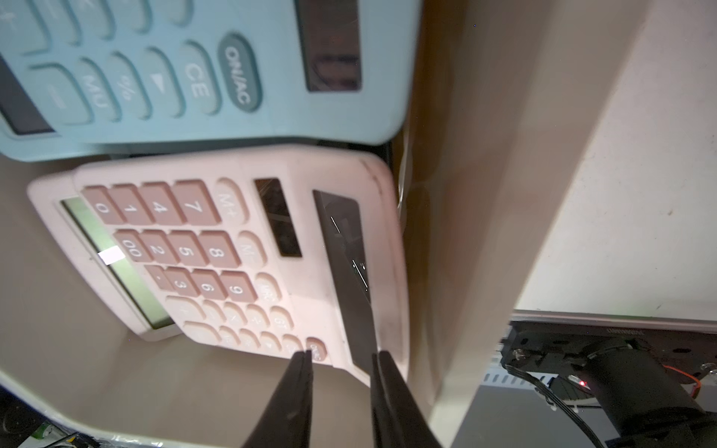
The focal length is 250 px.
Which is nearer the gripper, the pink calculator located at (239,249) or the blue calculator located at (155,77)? the pink calculator
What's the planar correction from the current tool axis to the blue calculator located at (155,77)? 62 mm to the left, then 91 mm up
